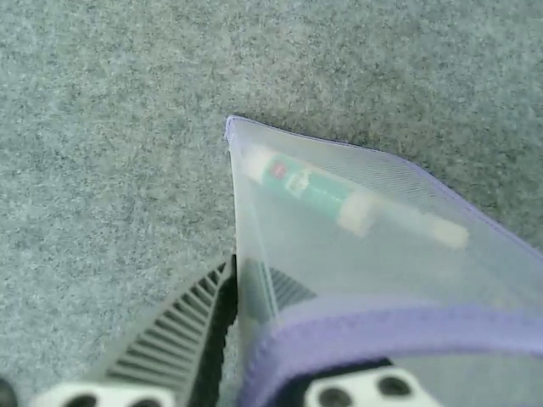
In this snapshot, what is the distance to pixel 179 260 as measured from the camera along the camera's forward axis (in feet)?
0.864

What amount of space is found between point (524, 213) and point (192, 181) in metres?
0.248

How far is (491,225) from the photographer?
282 millimetres

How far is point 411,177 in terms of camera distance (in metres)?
0.259

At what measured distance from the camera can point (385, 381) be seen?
0.074 m

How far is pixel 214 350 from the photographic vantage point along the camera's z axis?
99 millimetres

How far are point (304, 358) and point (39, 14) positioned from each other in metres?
0.282

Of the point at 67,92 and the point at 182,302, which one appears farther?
the point at 67,92

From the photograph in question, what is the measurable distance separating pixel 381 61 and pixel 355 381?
0.840 ft

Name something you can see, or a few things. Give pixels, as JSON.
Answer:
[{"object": "pouch", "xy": [356, 271]}]

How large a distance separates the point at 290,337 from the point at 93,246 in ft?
0.672

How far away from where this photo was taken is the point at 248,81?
0.881ft

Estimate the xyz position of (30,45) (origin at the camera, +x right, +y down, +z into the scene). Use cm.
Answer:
(-15.8, -10.5, 25.3)

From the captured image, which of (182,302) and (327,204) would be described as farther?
(327,204)

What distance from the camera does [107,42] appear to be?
10.16 inches

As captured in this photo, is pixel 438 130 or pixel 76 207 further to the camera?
pixel 438 130

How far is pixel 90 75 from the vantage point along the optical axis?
0.843 ft

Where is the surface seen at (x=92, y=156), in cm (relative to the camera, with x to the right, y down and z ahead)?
(-11.8, -3.2, 25.7)
